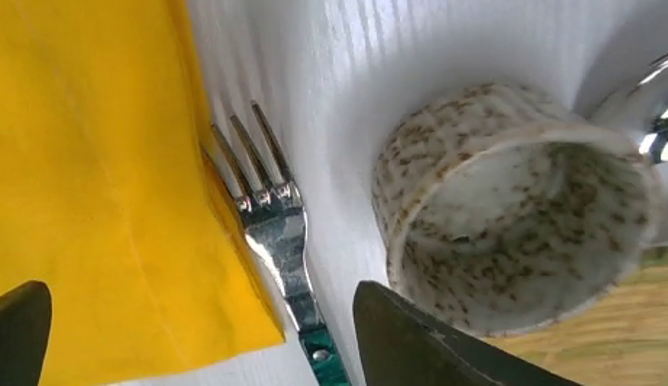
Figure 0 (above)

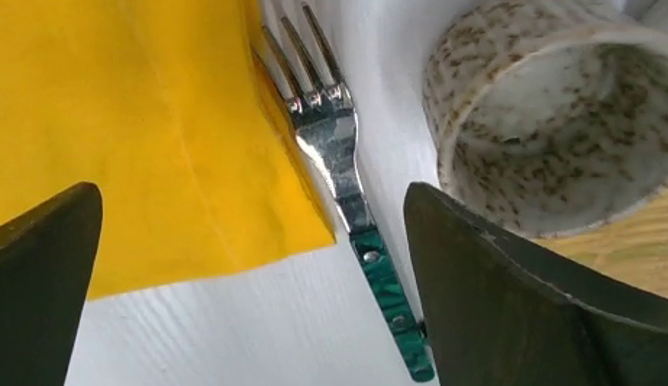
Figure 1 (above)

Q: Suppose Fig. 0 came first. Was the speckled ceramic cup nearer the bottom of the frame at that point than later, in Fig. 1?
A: yes
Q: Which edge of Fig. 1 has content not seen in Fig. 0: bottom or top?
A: bottom
